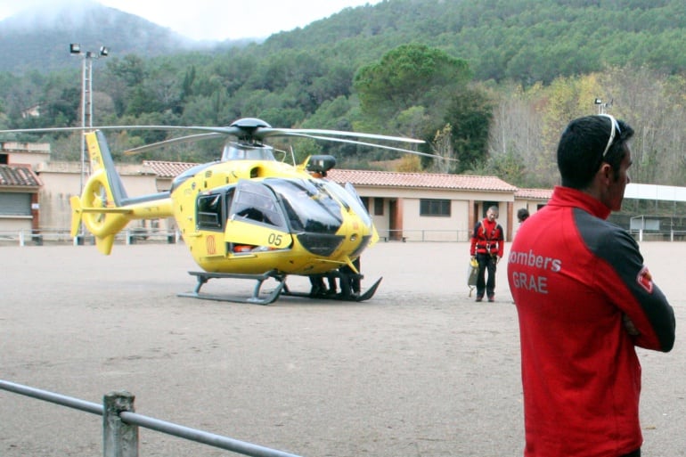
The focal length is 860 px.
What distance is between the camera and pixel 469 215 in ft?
186

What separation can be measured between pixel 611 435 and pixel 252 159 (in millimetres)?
14654

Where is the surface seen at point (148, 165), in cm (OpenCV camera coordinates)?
(-1151, -374, 5081)

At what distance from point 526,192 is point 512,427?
54954 mm

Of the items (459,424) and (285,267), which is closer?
(459,424)

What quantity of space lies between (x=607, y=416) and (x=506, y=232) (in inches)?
2195

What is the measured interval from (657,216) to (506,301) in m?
48.2

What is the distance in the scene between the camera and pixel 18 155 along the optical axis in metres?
54.5

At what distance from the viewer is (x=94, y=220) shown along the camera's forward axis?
21438 millimetres

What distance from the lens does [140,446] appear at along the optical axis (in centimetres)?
597

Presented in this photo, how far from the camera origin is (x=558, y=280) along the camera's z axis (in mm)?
2746

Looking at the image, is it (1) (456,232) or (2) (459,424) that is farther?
(1) (456,232)

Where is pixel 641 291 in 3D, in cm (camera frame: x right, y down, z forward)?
(91, 19, 263)

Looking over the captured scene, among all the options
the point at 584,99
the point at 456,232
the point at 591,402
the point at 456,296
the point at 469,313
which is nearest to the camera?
the point at 591,402

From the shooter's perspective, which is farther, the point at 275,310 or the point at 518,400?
the point at 275,310

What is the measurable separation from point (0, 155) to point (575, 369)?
56.1 m

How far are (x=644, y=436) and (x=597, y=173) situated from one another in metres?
3.87

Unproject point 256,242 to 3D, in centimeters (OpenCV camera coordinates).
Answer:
(-158, 26, 1563)

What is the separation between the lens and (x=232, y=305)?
50.5ft

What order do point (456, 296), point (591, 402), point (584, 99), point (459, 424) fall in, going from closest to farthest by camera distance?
point (591, 402) < point (459, 424) < point (456, 296) < point (584, 99)

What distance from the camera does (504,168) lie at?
67.2 meters

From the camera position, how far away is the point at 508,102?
243 ft

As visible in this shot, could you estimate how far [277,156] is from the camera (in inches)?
2739
